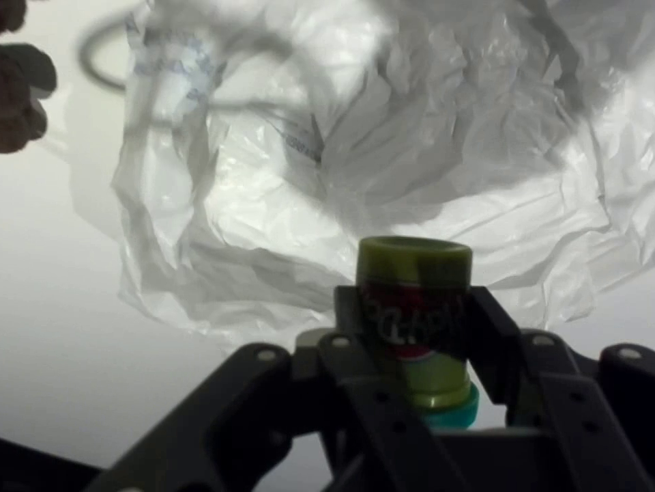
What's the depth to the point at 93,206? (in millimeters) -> about 310 mm
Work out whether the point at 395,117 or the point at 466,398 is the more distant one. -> the point at 395,117
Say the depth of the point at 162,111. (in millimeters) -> about 213 mm
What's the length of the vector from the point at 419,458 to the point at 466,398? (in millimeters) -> about 81 mm
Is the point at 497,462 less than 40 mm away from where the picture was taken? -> no
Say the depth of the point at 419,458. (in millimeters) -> about 79 mm
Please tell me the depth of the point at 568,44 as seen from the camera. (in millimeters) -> about 223 mm
